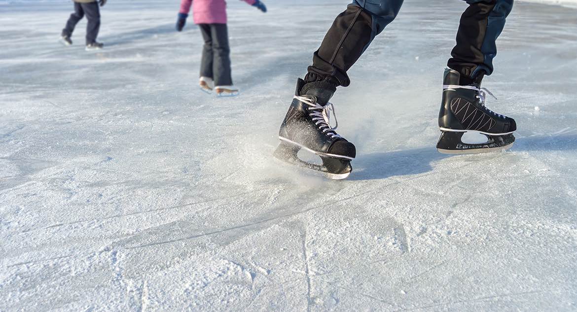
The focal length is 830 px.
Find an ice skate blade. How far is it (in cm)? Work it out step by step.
Pixel: (474, 150)
Endpoints: (439, 152), (512, 145)
Size in the image = √((512 - 439)² + (152 - 145)²) = 73 px
True size ≈ 24.5 cm
Distance = focal length × true size / size in the image = 830 × 24.5 / 73 = 278.6 cm
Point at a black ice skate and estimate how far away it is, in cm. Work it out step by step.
Pixel: (314, 132)
Endpoints: (297, 81), (330, 178)
Size in the image = √((330 - 297)² + (178 - 81)²) = 102 px
True size ≈ 32.6 cm
Distance = focal length × true size / size in the image = 830 × 32.6 / 102 = 265.3 cm
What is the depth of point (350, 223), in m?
2.24
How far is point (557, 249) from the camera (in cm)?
208.8
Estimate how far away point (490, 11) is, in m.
2.73
